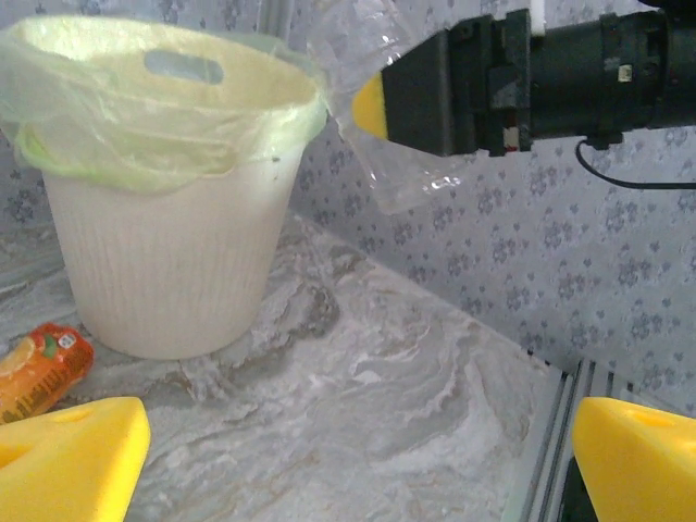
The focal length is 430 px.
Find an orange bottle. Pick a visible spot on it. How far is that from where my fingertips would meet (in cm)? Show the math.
Where the fingertips would meet: at (359, 422), depth ≈ 9.3 cm
Orange bottle: at (51, 358), depth ≈ 38.3 cm
Ahead = object depth − fingertip depth = 38.3 − 9.3 = 29.0 cm
Right of the fingertips ≈ -27.5 cm
Down from the fingertips ≈ 5.3 cm
Straight-line distance = √(ahead² + right² + down²) = √(29.0² + (-27.5)² + 5.3²) = 40.3 cm
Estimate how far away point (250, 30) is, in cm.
74.7
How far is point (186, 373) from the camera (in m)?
0.473
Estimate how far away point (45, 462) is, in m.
0.065
